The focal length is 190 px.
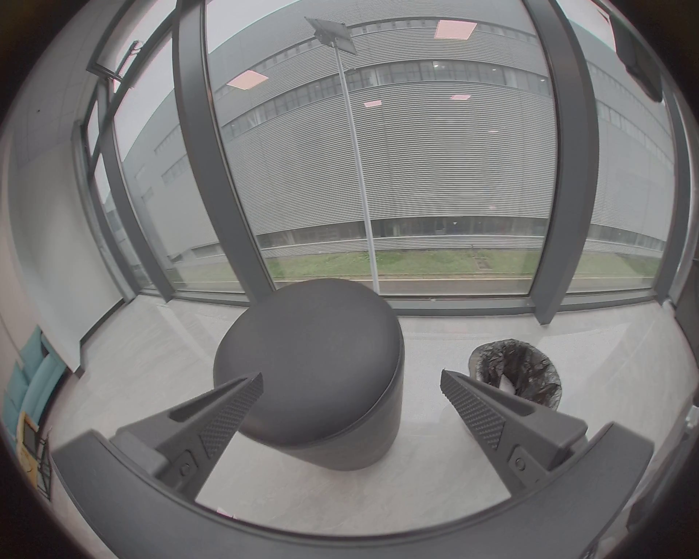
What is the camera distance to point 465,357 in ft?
2.047

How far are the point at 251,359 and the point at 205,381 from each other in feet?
2.688

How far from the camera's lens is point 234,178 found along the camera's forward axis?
0.770 meters

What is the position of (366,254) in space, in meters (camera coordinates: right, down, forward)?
(0.079, -0.114, 0.847)

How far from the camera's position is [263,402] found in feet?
0.632

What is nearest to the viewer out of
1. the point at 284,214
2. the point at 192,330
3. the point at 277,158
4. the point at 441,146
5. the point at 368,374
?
the point at 368,374

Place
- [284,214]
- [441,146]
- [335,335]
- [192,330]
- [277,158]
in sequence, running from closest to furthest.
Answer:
[335,335] → [441,146] → [277,158] → [284,214] → [192,330]

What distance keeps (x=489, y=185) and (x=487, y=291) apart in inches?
19.25

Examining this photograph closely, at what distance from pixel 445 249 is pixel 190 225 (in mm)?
1548

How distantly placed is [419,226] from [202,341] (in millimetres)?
1360

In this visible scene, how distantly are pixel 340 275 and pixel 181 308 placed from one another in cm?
155.0

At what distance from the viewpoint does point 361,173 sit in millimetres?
655

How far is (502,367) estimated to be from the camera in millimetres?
367

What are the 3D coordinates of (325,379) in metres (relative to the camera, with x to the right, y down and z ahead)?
(-0.028, 0.118, 0.207)

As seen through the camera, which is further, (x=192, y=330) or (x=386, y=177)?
(x=192, y=330)

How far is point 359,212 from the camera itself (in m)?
0.744

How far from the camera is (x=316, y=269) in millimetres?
965

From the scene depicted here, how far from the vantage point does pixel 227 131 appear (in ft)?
2.087

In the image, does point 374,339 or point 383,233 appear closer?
point 374,339

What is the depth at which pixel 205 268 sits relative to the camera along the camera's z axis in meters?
1.254

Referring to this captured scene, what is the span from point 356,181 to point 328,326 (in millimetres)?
606

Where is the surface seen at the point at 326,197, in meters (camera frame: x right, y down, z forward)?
(-0.096, -0.344, 0.739)

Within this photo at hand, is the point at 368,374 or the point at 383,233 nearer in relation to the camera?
the point at 368,374
